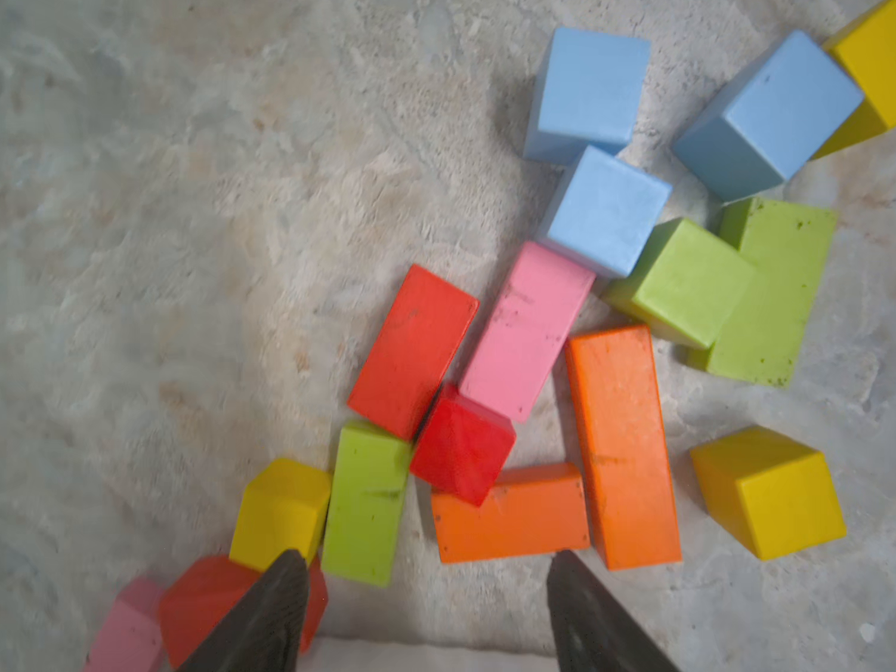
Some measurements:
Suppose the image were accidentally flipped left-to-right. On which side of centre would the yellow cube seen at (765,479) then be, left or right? left
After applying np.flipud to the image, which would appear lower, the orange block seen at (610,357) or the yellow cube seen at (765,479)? the orange block
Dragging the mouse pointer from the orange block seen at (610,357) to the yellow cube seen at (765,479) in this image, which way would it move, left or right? right
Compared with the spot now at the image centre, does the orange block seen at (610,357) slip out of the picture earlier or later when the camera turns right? later
